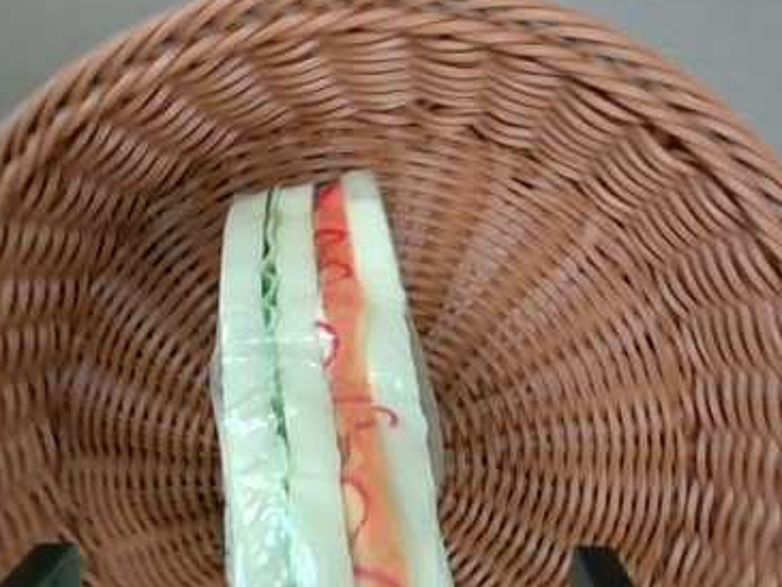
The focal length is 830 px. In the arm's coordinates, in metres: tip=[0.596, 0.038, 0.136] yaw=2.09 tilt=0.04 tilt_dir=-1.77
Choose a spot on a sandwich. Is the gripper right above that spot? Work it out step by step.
Sandwich: at (333, 453)
Spot straight below the gripper: (341, 512)
Error right in the image ≈ -0.003 m
Error up in the image ≈ 0.010 m
Image right, in the arm's axes = (cos(yaw), sin(yaw)) = (cos(2.09), sin(2.09)) = (-0.496, 0.868)
Image up, in the arm's axes = (-sin(yaw), cos(yaw)) = (-0.868, -0.496)
Move = error right × image right + error up × image up = -0.003 × (-0.496, 0.868) + 0.010 × (-0.868, -0.496) = (-0.007, -0.008) m
New position = tip + move = (0.596, 0.038) + (-0.007, -0.008) = (0.589, 0.030) m
Length of the move = √((-0.007)² + (-0.008)²) = 0.011 m
Lined up (within 0.02 m)? 0.011 < 0.02, so yes
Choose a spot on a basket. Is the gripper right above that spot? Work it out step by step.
Basket: at (645, 303)
Spot straight below the gripper: (341, 512)
Error right in the image ≈ 0.093 m
Error up in the image ≈ 0.032 m
Image right, in the arm's axes = (cos(yaw), sin(yaw)) = (cos(2.09), sin(2.09)) = (-0.496, 0.868)
Image up, in the arm's axes = (-sin(yaw), cos(yaw)) = (-0.868, -0.496)
Move = error right × image right + error up × image up = 0.093 × (-0.496, 0.868) + 0.032 × (-0.868, -0.496) = (-0.074, 0.065) m
New position = tip + move = (0.596, 0.038) + (-0.074, 0.065) = (0.522, 0.103) m
Length of the move = √((-0.074)² + 0.065²) = 0.098 m
Lined up (within 0.02 m)? 0.098 ≥ 0.02, so no
